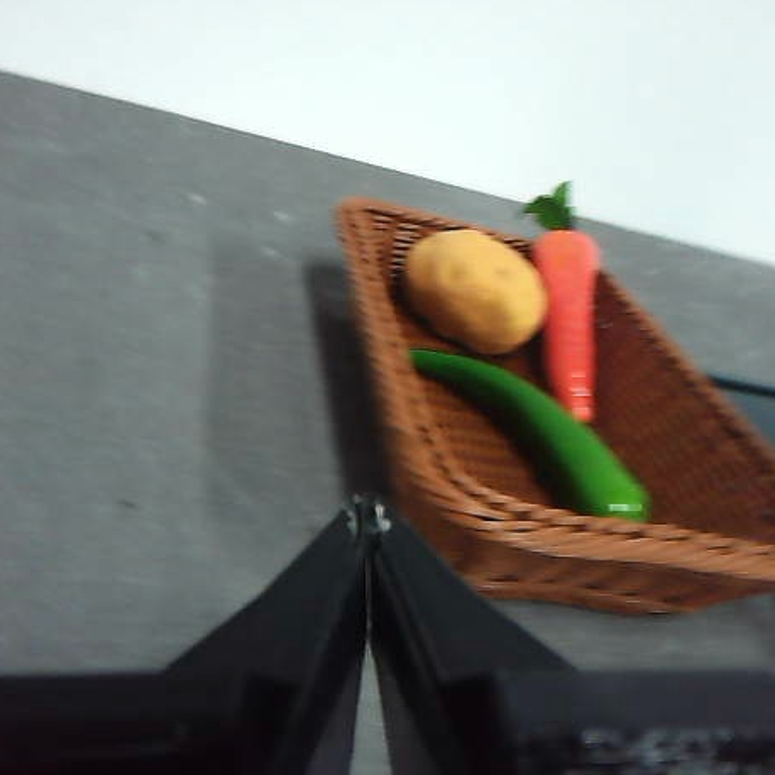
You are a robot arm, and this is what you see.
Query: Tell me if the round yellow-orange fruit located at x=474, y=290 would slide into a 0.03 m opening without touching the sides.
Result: no
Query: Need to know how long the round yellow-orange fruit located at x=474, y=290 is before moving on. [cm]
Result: It comes to about 9.2 cm.
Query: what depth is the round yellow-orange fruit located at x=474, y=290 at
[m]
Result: 0.433 m or so.
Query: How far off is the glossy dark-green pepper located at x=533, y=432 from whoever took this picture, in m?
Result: Its depth is about 0.369 m.
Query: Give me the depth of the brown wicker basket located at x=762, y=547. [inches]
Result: That's 11.3 in.
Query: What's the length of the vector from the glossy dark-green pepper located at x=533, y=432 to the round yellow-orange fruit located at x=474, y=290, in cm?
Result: It comes to 10.0 cm.
